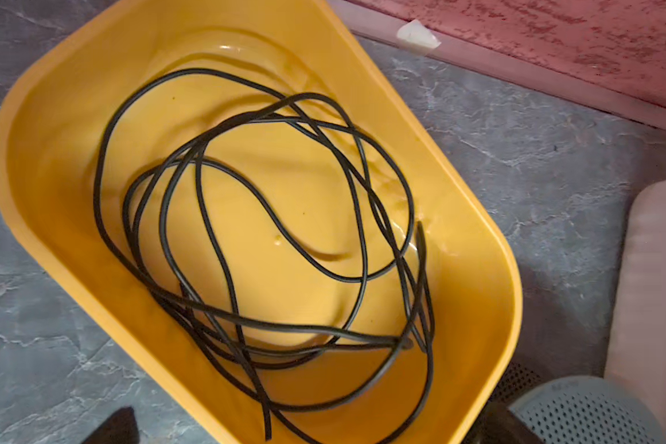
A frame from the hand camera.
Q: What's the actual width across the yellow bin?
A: about 16.3 centimetres
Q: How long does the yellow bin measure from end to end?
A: about 24.7 centimetres
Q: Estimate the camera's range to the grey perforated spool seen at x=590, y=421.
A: about 22.2 centimetres
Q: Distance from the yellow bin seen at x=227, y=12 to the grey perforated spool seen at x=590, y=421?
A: about 29.9 centimetres
